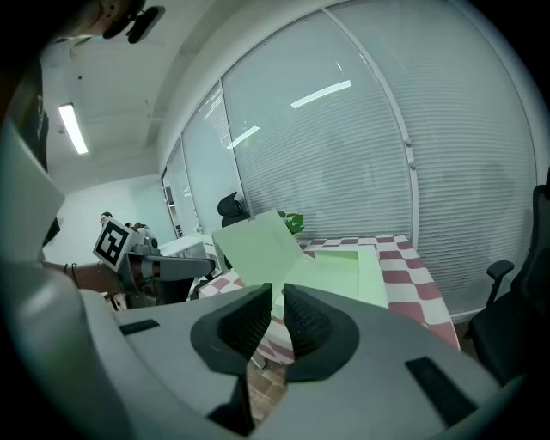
- pixel (x=180, y=216) distance to camera: 213.5 centimeters
- farther item, pixel (x=300, y=152) vs pixel (x=231, y=133): Pixel (x=231, y=133)
- camera range to pixel (x=320, y=235): 78.8 centimeters
- camera range to pixel (x=384, y=286): 22.3 centimeters
- pixel (x=363, y=293) distance from lens: 23.1 centimeters
- viewer distance to pixel (x=291, y=198): 83.2 centimeters
